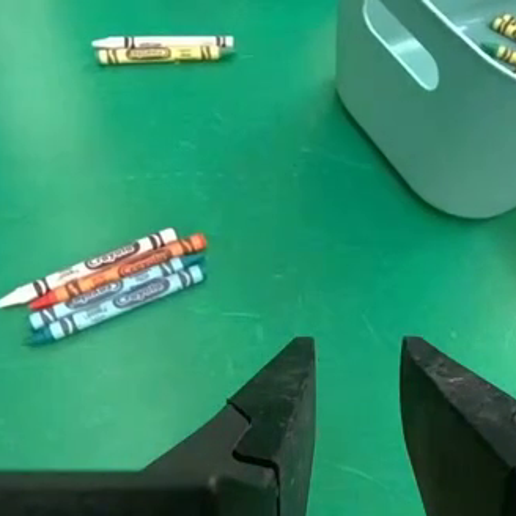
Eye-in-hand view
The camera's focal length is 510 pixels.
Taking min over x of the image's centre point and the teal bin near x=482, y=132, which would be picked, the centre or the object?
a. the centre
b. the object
a

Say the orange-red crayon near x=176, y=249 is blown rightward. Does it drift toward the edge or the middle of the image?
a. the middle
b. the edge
a

